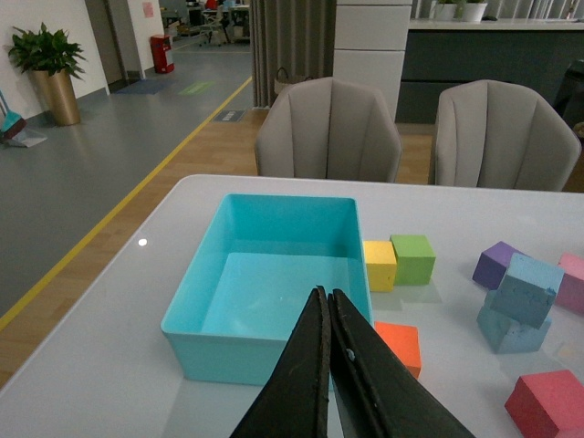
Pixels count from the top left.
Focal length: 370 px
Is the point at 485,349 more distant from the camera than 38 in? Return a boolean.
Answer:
False
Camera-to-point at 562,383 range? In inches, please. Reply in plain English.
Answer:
The point at 562,383 sits about 15.2 in away.
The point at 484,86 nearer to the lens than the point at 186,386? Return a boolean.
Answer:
False
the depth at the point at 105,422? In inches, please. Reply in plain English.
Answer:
It's 16.5 in away.
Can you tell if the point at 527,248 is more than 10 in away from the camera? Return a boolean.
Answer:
True
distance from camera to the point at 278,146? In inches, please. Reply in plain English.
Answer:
About 40.6 in.
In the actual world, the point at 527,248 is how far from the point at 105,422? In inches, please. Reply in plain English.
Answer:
Straight line: 29.3 in.
